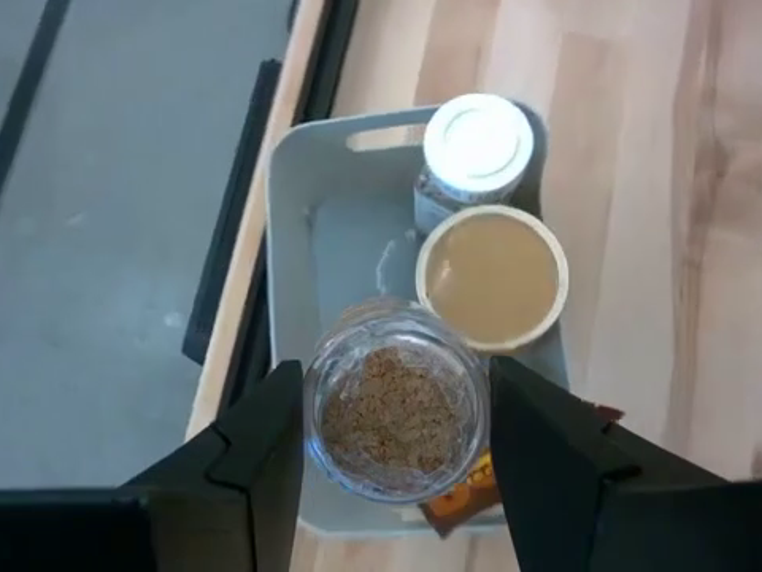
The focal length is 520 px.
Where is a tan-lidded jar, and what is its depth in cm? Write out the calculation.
Location: (492, 269)
Opposite edges: (442, 223), (547, 328)
Span in pixels = √((547 − 442)² + (328 − 223)²) = 148 px
Real span ≈ 5.8 cm
Distance = focal length × real span ÷ span in pixels = 520 × 5.8 ÷ 148 = 20.4 cm
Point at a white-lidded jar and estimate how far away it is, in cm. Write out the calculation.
Location: (478, 134)
Opposite edges: (425, 157), (523, 175)
Span in pixels = √((523 − 425)² + (175 − 157)²) = 100 px
Real span ≈ 4.1 cm
Distance = focal length × real span ÷ span in pixels = 520 × 4.1 ÷ 100 = 21.3 cm
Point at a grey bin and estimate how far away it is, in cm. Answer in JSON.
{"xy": [345, 240], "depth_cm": 33.0}
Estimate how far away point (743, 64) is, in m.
0.319
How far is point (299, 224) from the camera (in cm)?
29.9
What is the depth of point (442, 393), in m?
0.097
